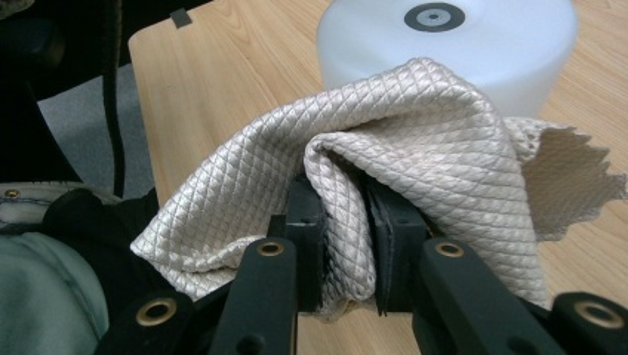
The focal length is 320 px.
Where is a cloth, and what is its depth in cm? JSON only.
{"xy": [413, 133], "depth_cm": 8.1}
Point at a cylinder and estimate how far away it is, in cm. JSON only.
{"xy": [445, 45], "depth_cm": 10.3}
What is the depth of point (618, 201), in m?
0.179
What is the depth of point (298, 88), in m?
0.292
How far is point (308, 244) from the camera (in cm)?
7.4
